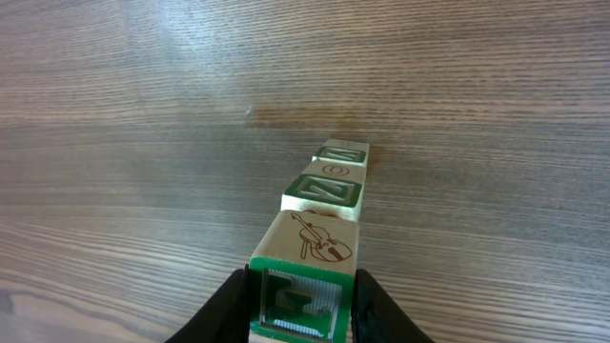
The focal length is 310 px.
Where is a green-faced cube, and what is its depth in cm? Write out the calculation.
Location: (306, 252)
Opposite edges: (249, 270), (351, 284)
Apparent size = sqrt((351 - 249)^2 + (284 - 270)^2) = 103 px
True size: about 2.9 cm
Distance from the camera = focal length * true size / apparent size = 310 * 2.9 / 103 = 8.7 cm
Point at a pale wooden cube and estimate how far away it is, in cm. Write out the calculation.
Location: (325, 191)
Opposite edges: (292, 183), (362, 194)
Apparent size = sqrt((362 - 292)^2 + (194 - 183)^2) = 71 px
True size: about 3.2 cm
Distance from the camera = focal length * true size / apparent size = 310 * 3.2 / 71 = 14.0 cm
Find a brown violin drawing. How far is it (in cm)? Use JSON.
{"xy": [329, 251], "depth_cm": 9.3}
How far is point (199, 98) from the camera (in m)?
0.257
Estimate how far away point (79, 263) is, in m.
0.361
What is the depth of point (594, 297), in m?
0.218
